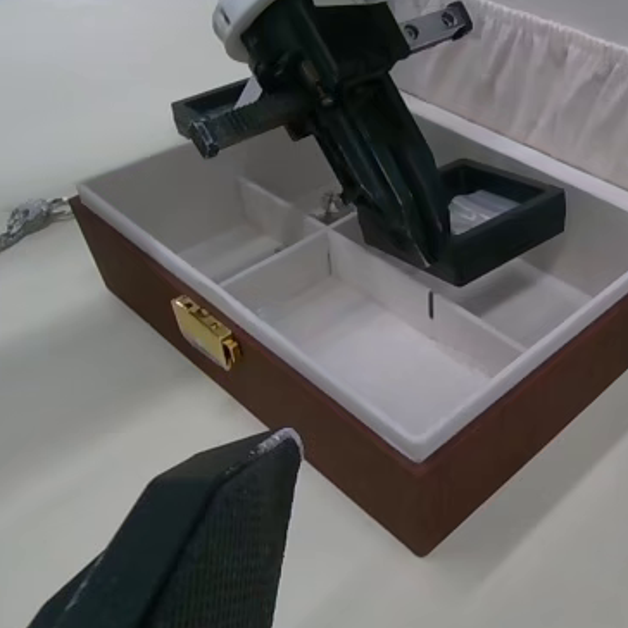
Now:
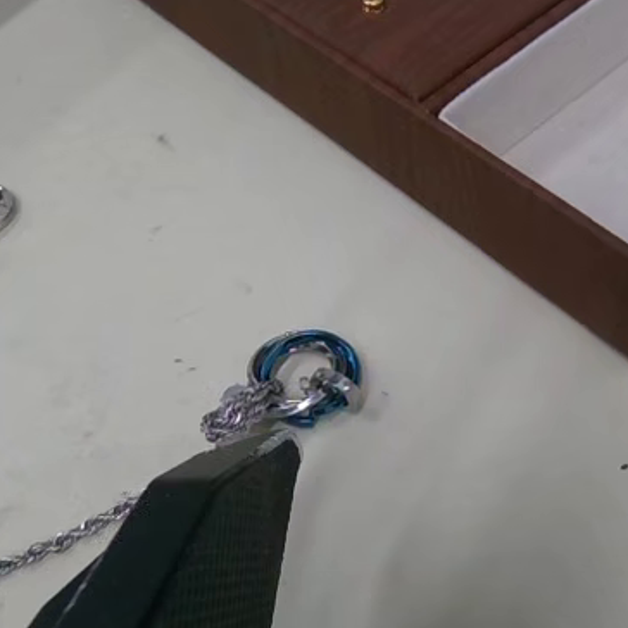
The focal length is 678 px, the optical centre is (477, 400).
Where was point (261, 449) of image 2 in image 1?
on the gripper
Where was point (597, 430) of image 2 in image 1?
out of view
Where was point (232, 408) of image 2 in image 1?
out of view
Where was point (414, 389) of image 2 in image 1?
out of view
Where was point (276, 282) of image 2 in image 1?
out of view
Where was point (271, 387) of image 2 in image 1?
out of view
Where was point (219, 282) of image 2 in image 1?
out of view
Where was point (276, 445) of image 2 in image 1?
on the gripper
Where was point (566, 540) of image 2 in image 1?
out of view
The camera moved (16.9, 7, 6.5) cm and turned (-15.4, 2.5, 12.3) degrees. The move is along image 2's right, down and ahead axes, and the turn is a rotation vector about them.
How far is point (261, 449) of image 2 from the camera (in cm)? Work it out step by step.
Match in image 1: it moves with the camera, so can't triangulate
Depth by eye ≈ 9.0 cm
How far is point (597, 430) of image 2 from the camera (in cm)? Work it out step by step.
Match in image 1: out of view, so can't triangulate
Depth by eye ≈ 13.4 cm
